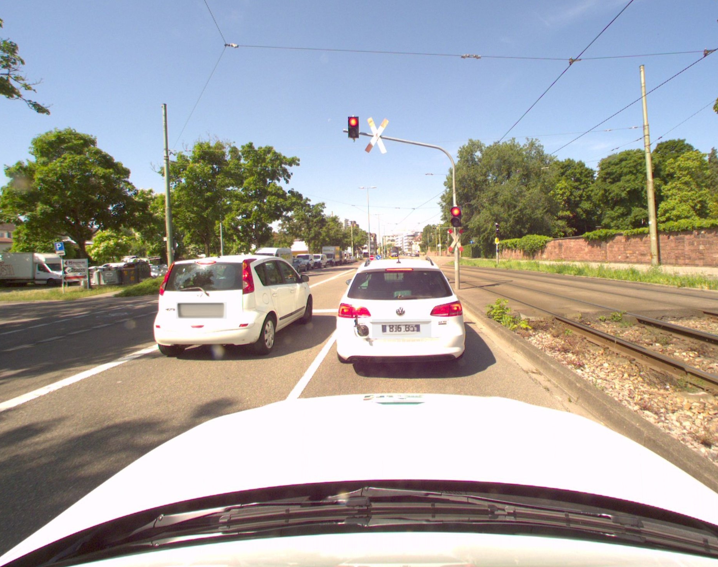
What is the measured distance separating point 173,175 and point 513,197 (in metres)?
40.3

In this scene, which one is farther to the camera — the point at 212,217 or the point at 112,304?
the point at 212,217

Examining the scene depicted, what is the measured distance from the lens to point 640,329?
6.53 m

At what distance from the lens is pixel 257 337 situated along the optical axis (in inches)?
226

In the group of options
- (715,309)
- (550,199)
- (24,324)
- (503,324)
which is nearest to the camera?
(503,324)

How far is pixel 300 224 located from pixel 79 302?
30495 millimetres

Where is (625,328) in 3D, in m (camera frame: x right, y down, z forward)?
(5.02, 0.83, 6.74)

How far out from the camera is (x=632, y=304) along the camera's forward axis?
812 centimetres

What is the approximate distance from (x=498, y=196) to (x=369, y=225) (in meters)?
17.5

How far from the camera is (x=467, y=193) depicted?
5615 cm

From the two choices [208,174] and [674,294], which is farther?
[208,174]

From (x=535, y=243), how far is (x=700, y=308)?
101ft

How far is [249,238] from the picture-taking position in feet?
120

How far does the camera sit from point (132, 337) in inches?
311

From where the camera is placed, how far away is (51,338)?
8.83m

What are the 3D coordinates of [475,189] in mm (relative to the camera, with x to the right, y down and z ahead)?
(18086, -14262, 55426)

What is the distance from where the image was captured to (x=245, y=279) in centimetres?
570

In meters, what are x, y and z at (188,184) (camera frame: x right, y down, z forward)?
(-10.22, -6.02, 23.31)

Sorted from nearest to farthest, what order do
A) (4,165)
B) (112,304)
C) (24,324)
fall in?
(24,324), (112,304), (4,165)

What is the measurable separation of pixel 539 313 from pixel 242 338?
18.8ft

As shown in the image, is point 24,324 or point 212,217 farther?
point 212,217

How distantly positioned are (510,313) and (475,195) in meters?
52.3

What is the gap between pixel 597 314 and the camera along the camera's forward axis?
7599 millimetres
